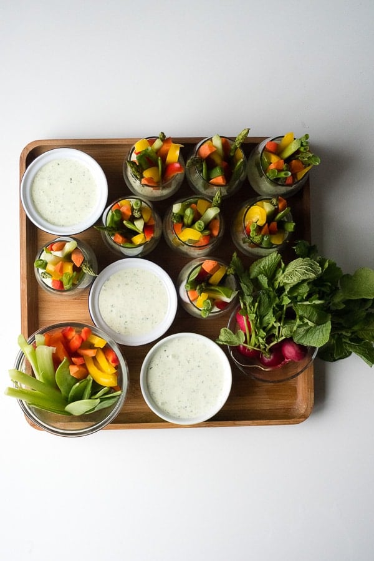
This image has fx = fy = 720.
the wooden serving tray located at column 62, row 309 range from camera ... 0.847m.
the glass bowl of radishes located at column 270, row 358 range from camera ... 0.807m.
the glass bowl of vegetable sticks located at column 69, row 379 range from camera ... 0.776m.
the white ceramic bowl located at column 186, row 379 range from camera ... 0.819m.
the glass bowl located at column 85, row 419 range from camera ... 0.791m.
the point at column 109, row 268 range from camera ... 0.818m.
